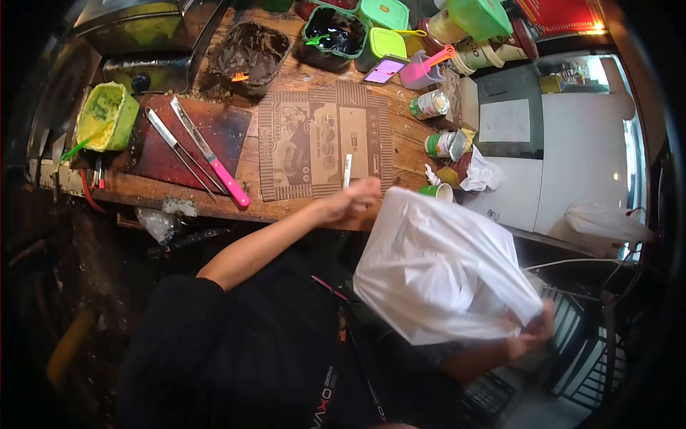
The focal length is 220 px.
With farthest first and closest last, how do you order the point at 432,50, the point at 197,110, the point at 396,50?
1. the point at 432,50
2. the point at 396,50
3. the point at 197,110

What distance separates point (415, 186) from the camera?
2.053 ft

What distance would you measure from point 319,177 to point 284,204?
103 mm

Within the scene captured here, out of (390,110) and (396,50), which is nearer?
(396,50)

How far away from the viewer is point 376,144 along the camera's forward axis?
565 mm

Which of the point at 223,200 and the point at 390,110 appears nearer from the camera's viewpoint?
the point at 223,200

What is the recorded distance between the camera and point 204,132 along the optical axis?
0.38m

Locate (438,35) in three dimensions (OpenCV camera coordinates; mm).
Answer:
(275, -487, 426)

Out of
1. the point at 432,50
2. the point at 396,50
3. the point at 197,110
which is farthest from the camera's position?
the point at 432,50

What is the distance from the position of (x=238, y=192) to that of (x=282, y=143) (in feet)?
0.49

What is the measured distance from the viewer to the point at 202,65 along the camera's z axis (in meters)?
0.36

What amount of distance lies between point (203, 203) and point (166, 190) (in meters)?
0.10

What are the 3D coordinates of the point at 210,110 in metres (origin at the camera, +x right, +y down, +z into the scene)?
(-0.283, -0.213, 0.381)

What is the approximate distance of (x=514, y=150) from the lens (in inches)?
31.92

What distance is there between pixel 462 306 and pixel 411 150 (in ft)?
1.65

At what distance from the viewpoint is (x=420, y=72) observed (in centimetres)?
53.0

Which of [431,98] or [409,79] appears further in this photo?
[409,79]

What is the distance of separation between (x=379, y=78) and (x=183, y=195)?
55.2cm

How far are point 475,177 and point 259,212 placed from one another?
22.88 inches

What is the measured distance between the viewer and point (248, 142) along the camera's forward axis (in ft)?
1.45

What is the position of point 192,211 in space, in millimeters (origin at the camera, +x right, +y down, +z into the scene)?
(-333, 6, 412)

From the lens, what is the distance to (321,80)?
485mm

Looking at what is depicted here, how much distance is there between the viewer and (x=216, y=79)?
0.39m
